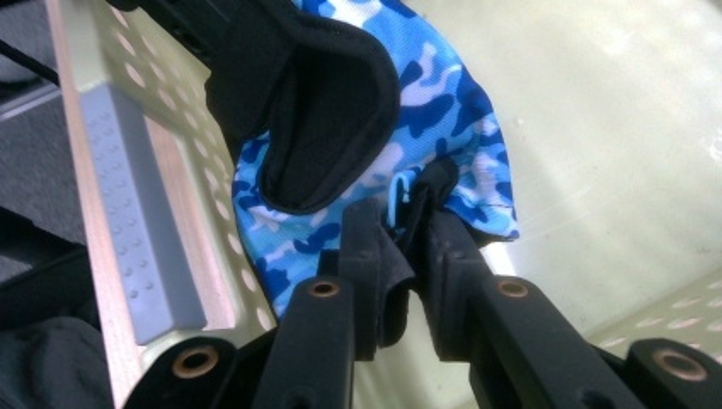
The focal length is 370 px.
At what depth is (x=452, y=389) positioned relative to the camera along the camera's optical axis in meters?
0.15

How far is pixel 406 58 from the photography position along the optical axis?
3.73 inches

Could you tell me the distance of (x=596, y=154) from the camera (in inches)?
6.75

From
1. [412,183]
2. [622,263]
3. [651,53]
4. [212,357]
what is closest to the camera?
[212,357]

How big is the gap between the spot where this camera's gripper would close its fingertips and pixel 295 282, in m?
0.03

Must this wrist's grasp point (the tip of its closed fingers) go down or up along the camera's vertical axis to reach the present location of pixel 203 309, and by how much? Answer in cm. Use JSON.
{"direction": "down", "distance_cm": 2.2}

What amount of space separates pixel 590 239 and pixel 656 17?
0.13m

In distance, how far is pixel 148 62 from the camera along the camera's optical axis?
0.15m

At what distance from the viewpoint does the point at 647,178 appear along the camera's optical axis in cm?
16.5

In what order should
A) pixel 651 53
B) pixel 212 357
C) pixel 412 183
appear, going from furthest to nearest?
pixel 651 53, pixel 412 183, pixel 212 357

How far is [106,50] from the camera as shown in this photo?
12.0 cm

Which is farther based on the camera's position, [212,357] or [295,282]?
[295,282]

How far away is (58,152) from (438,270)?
1.26m

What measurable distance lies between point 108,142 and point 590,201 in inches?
7.32

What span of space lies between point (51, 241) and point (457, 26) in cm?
47.4

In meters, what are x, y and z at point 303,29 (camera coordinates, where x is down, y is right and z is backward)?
(-0.046, -0.015, -0.097)

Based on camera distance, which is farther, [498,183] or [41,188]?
[41,188]

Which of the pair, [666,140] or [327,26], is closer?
[327,26]

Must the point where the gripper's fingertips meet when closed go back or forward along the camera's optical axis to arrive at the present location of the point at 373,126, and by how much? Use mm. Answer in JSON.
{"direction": "back", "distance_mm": 26}

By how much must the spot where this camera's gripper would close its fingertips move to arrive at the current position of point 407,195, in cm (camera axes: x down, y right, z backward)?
(-0.9, 0.3, 2.2)

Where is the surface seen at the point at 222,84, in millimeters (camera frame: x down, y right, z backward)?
(-36, -42, -112)

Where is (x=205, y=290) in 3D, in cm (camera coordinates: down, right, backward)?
(2.6, -4.6, -11.0)

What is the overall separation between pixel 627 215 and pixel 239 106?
0.17 m

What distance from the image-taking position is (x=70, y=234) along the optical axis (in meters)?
0.93

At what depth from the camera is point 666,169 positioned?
166 millimetres

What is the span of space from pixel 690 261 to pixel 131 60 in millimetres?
233

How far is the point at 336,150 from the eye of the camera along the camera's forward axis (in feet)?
0.30
